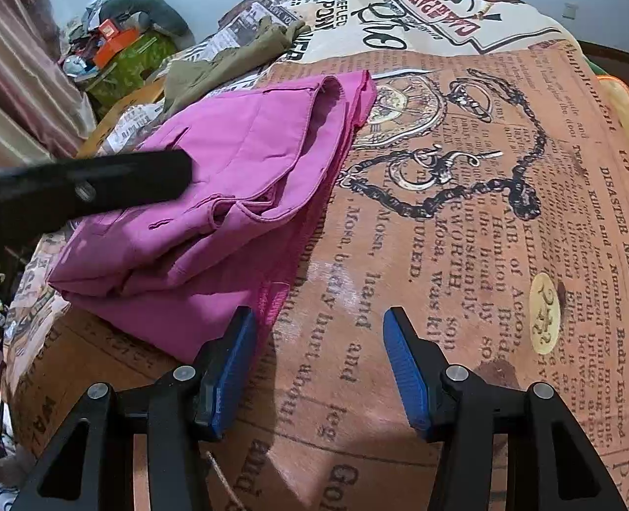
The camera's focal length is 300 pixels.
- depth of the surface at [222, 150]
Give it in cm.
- approximately 19.7 centimeters
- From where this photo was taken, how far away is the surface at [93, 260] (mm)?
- approximately 126 millimeters
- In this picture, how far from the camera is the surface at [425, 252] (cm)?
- approximately 14.1 centimeters
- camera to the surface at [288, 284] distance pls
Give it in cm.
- approximately 14.0 centimeters
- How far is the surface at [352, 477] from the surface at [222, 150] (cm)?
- approximately 20.2 centimeters
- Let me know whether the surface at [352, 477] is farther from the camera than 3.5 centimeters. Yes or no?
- yes
